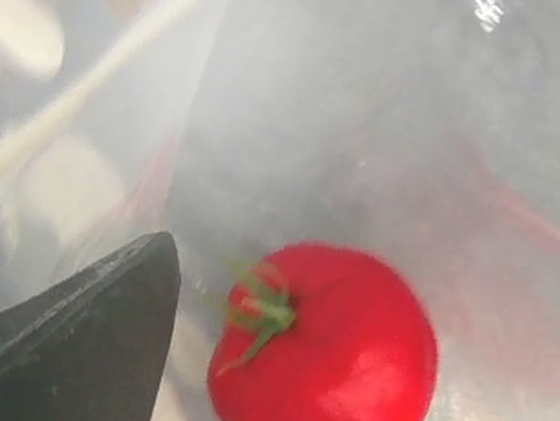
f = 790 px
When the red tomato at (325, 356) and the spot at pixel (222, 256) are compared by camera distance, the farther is the spot at pixel (222, 256).
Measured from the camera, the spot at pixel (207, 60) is 34.1 centimetres away.
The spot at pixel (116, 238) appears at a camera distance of 32.8 centimetres.
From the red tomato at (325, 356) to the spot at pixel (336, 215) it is 9.9 centimetres.
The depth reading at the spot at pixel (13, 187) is 32.2 centimetres.
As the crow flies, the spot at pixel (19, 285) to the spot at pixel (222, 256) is 7.6 centimetres.
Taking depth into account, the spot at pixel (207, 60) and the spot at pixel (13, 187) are 9.1 centimetres apart.
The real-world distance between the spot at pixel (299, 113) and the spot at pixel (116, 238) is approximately 9.2 centimetres.
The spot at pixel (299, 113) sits 34.7 centimetres from the camera.
